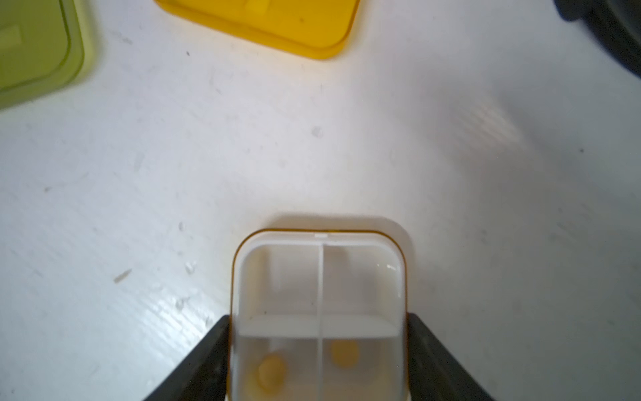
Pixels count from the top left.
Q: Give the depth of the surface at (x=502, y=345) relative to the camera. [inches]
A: 4 in
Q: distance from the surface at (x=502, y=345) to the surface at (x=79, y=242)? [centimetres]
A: 19 cm
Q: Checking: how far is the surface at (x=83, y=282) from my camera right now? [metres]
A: 0.10 m
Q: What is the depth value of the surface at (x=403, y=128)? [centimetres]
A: 11 cm
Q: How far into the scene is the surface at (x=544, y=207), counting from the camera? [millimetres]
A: 108 mm
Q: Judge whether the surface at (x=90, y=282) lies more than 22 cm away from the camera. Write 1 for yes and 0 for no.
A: 0
